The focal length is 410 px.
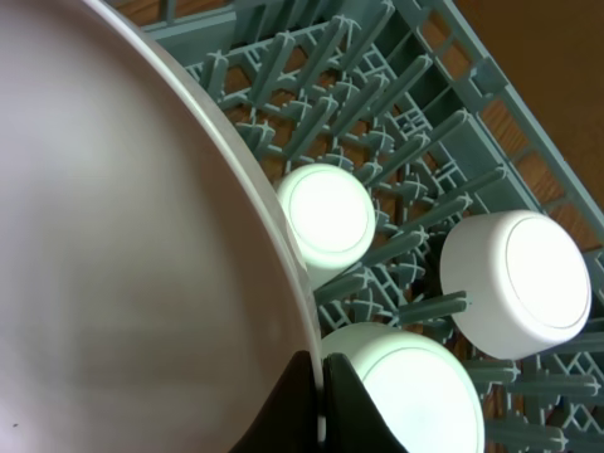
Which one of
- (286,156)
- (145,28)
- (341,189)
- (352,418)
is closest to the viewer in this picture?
(352,418)

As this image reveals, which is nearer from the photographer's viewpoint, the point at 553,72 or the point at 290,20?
the point at 290,20

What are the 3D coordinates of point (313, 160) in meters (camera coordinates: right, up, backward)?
(0.010, 0.053, -0.328)

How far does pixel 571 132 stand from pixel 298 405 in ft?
1.67

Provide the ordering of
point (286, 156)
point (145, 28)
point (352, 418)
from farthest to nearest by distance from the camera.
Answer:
1. point (286, 156)
2. point (145, 28)
3. point (352, 418)

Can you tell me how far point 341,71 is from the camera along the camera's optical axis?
37.0cm

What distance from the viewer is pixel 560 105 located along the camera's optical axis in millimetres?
439

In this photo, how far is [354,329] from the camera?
254 millimetres

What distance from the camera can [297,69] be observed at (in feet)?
1.21

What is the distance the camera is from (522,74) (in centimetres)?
44.5

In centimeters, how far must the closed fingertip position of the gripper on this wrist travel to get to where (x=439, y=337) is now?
24.8

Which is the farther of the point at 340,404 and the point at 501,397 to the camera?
the point at 501,397

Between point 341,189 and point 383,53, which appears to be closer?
point 341,189

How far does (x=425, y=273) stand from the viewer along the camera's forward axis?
0.34 meters

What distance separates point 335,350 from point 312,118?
0.15 m

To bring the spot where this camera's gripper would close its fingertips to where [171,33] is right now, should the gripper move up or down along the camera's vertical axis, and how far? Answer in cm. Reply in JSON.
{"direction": "up", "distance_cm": 16.0}

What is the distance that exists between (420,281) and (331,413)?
285 mm

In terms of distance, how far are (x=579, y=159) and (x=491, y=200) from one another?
18.4 centimetres

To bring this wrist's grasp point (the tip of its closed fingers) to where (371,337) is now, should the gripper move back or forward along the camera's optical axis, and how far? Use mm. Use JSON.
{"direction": "forward", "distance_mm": 136}

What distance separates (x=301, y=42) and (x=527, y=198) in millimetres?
244

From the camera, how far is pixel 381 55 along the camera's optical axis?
1.275 feet

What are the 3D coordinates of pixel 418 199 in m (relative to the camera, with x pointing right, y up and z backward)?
(0.102, 0.024, -0.354)

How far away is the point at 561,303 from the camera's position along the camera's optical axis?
271 mm

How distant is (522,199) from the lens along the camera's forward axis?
344 mm

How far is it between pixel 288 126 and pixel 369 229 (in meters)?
0.16

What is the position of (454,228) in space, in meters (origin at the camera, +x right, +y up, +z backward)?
(0.117, -0.001, -0.308)

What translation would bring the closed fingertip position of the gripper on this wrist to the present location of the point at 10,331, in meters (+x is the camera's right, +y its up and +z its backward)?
(-0.101, -0.001, -0.045)
